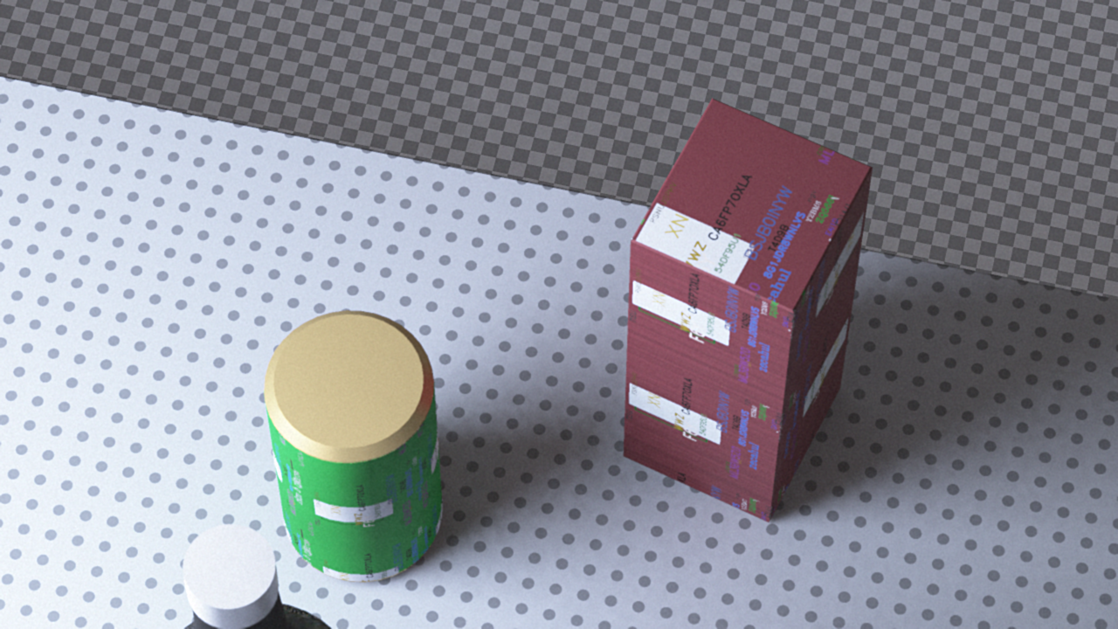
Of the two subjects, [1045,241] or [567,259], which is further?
[1045,241]

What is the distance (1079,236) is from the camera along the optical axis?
244.8cm

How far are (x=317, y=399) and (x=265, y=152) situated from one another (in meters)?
0.222

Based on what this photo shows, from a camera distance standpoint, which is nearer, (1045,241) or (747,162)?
(747,162)

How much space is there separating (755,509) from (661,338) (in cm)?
12.2

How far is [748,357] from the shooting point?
1.426 meters

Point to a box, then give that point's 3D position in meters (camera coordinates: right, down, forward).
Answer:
(741, 307), at (0.068, -0.002, 1.395)

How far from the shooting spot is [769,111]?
249.3 cm

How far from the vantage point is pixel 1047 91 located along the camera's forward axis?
2.500 metres

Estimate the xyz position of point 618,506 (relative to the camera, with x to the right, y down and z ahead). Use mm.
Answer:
(25, 80, 1547)

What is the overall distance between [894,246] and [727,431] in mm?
972

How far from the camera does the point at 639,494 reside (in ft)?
5.083

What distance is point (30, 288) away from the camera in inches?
62.80

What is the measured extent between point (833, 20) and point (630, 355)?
108.7 centimetres

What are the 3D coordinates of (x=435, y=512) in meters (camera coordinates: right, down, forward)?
(-0.050, 0.081, 1.517)

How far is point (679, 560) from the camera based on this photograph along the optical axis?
60.44 inches

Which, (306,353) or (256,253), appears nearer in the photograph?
(306,353)

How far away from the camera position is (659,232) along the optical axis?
1393 mm
